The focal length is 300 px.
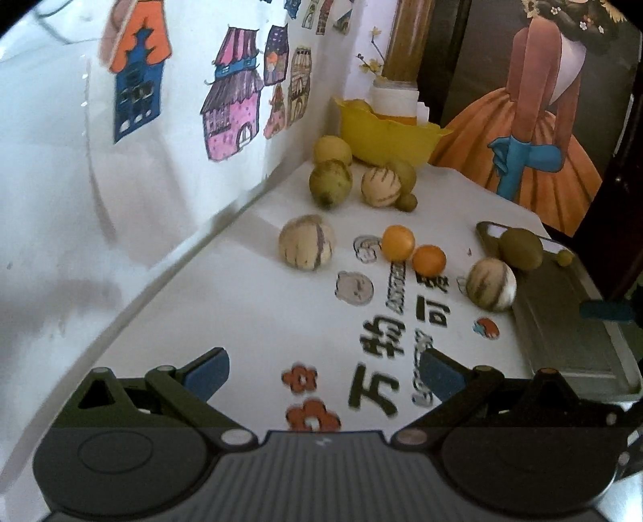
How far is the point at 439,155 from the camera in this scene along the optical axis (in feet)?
2.55

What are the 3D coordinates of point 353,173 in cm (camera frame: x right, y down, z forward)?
(4.6, -16.6, 44.9)

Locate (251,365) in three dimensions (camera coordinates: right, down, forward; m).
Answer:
(-0.044, 0.053, 0.172)

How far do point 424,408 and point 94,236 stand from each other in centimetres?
22.1

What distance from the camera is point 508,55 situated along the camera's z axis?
0.52 metres

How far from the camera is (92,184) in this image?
0.369 feet

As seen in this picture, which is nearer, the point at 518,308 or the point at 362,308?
the point at 362,308

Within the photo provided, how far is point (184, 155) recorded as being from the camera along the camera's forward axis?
17.2 cm

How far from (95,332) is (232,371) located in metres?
0.09

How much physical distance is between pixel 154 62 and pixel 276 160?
0.705 ft

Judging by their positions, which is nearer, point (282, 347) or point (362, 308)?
point (282, 347)

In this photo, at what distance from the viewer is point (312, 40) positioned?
0.28 m

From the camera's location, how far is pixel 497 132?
67.0 centimetres

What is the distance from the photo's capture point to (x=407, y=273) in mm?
275

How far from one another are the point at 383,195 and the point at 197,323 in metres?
0.26

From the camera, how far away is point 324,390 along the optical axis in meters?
0.17

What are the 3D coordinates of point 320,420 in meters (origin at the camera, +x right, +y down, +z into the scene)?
(-0.002, 0.079, 0.154)

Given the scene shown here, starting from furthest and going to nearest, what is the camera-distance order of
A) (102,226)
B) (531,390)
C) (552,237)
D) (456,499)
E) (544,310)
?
(552,237) → (544,310) → (102,226) → (531,390) → (456,499)

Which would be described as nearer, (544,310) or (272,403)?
(272,403)

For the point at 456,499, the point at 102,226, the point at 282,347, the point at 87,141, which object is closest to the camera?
the point at 456,499

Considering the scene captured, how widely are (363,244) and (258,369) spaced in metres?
0.18

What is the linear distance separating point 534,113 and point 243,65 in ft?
2.73

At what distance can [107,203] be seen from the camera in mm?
124
